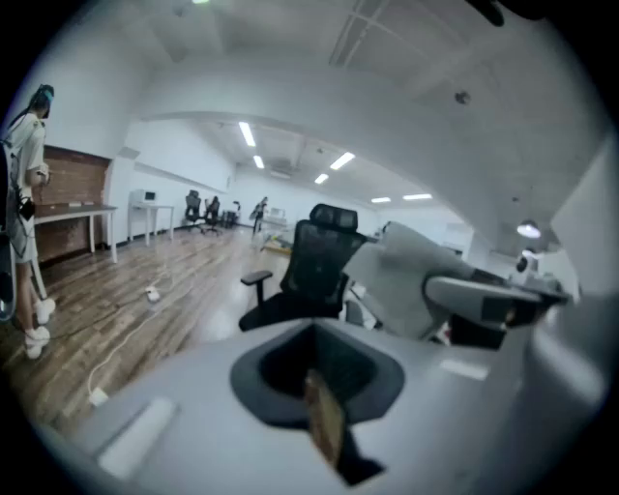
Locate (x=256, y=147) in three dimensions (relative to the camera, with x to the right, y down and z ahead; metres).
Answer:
(-1.821, -3.491, 4.219)

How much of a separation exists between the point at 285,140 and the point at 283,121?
111.69 inches

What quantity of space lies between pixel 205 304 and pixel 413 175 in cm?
332.6

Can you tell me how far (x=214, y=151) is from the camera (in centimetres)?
354.8

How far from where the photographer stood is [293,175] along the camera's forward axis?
5.848 meters

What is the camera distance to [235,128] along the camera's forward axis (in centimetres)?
297.8

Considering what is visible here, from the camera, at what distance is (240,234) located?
188.09 inches

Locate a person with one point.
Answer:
(25, 193)

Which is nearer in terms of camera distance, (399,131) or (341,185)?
(399,131)

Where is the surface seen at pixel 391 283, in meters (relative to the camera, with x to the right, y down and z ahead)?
(0.086, 0.037, 0.140)

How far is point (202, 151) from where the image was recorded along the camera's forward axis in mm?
3027

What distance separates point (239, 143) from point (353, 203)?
16.783ft

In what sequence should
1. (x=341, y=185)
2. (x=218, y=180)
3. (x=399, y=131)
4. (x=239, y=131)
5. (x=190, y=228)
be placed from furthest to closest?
(x=341, y=185), (x=218, y=180), (x=190, y=228), (x=239, y=131), (x=399, y=131)

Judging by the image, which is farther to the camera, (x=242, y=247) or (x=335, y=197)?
(x=335, y=197)

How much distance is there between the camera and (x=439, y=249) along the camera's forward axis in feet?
0.381

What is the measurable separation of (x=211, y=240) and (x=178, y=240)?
0.822 metres

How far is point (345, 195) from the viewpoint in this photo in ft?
20.397

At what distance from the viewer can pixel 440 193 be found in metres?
2.120
